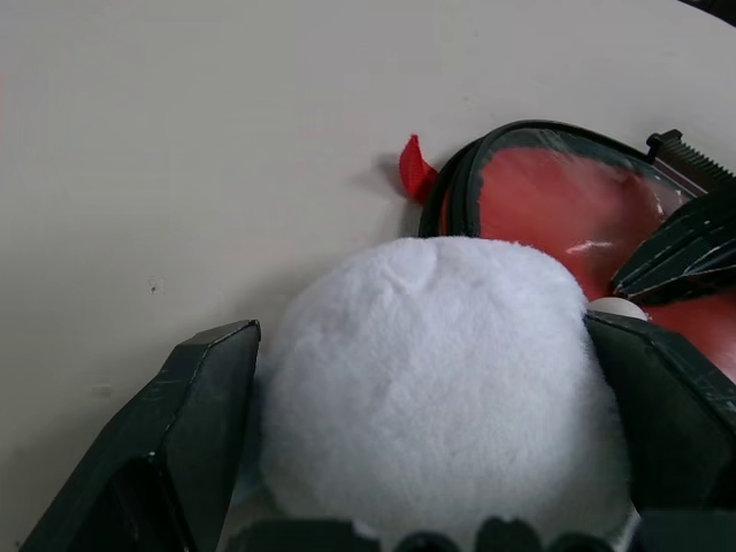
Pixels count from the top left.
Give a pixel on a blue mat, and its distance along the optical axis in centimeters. not in frame
